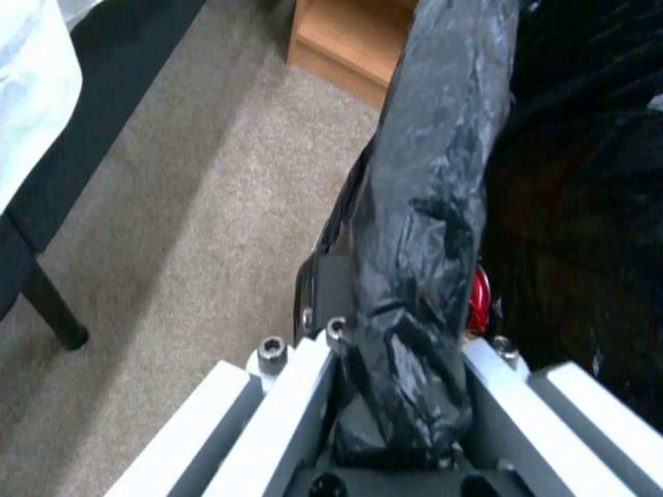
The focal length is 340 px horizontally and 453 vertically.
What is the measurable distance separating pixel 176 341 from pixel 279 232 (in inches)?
8.59

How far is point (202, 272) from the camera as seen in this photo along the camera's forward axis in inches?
21.24

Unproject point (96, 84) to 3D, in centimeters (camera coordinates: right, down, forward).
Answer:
(-21.5, -11.2, 30.9)

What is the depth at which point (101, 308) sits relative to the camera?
0.48 m

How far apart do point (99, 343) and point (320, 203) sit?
398mm

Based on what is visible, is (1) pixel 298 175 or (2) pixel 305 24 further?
(2) pixel 305 24

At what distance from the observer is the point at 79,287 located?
18.85 inches

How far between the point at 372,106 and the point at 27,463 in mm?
772

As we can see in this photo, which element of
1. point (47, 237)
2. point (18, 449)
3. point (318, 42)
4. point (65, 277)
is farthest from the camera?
point (318, 42)

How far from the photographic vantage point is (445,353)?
0.07 meters

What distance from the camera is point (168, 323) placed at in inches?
19.51

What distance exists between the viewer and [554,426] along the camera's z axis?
0.215 ft

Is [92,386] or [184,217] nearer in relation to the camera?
[92,386]

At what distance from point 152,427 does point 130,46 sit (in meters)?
0.35

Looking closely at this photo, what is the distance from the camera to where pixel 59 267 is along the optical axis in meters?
0.48

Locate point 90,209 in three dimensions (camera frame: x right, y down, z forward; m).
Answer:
(-0.374, -0.044, 0.525)

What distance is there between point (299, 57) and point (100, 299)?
560 mm

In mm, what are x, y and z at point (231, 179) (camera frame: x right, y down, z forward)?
(-181, -94, 624)

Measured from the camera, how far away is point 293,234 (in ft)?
2.03

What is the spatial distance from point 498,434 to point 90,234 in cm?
59.5

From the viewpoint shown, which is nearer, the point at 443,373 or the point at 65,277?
the point at 443,373

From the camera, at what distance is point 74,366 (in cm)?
44.1

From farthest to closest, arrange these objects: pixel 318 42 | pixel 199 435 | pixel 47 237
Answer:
pixel 318 42, pixel 47 237, pixel 199 435
